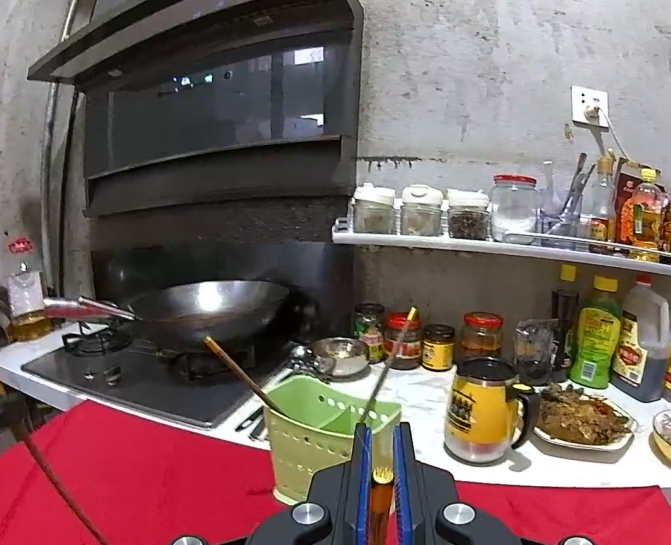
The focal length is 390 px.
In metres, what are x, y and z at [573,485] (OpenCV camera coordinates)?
(0.315, 0.273, 0.387)

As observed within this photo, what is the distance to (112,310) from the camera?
2.069ft

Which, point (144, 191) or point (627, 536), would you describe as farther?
point (144, 191)

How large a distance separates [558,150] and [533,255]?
0.911 ft

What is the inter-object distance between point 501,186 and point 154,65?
956 millimetres

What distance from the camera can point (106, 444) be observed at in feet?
1.635

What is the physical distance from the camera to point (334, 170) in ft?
2.782

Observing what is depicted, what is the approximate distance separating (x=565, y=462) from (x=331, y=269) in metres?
0.640

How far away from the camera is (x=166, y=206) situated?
3.406 feet

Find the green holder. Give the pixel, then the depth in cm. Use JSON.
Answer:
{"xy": [322, 438], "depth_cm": 34.8}

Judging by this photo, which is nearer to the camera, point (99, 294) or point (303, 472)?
point (303, 472)

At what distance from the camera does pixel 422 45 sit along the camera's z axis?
30.47 inches

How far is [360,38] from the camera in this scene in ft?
2.489

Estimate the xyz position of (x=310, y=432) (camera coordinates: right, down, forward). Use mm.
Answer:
(-27, 154, 357)

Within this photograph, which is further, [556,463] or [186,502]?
[556,463]

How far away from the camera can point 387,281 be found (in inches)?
34.45

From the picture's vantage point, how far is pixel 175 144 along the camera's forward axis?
941 millimetres

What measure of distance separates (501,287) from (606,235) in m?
0.262
